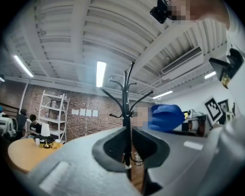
> What's the camera's distance to the pole at (x=125, y=104)? No need to be exact.
0.4 meters.
> Can you measure the pole at (x=125, y=104) to the spot at pixel (x=105, y=50)? No need to be exact.
1.5 meters.
> What depth does the camera see the spot at pixel (x=103, y=96) at? No need to be exact.
2.6 meters.
> Depth to the spot at pixel (x=85, y=111), please. No need to be exact.
2.1 meters.
